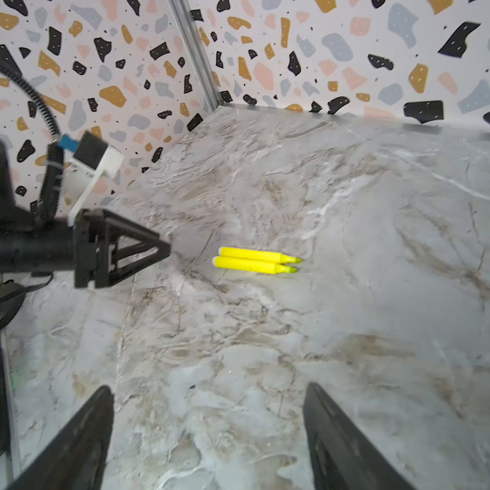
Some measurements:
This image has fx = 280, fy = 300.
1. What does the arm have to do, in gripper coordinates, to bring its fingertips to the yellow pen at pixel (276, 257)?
Right: 96 mm, down: 101 mm and forward: 262 mm
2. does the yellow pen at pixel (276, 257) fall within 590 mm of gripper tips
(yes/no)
Yes
